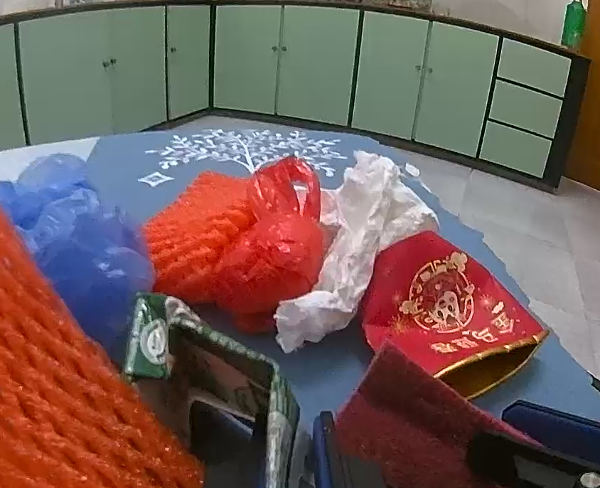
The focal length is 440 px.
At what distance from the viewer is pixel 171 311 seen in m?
0.123

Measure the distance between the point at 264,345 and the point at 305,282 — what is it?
1.58 inches

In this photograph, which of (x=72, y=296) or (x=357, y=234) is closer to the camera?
(x=72, y=296)

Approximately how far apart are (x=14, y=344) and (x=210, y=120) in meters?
2.618

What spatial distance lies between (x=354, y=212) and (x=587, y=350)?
1122 millimetres

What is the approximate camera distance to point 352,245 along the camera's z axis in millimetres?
200

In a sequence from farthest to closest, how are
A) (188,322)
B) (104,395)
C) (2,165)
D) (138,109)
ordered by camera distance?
(138,109) > (2,165) > (188,322) > (104,395)

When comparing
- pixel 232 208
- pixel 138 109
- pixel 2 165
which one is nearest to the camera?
pixel 232 208

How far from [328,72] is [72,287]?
7.873 ft

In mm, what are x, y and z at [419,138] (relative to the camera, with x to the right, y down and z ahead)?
(641, -584, 2256)

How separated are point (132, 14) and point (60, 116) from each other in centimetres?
64.6

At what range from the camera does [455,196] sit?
5.874 feet

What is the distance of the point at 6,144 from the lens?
1.449 m

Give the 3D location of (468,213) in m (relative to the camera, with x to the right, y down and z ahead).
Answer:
(0.674, -0.140, 1.659)

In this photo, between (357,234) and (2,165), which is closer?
(357,234)

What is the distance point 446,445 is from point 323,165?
0.335 m

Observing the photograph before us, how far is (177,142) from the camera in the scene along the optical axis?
46.9 cm

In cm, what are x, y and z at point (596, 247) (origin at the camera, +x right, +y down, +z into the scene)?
(125.8, -3.7, 155.1)

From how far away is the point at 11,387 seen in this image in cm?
8.0

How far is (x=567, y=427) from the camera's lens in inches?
4.96

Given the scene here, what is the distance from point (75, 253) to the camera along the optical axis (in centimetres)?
13.5

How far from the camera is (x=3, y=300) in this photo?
88mm

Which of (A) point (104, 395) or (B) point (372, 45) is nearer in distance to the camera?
(A) point (104, 395)
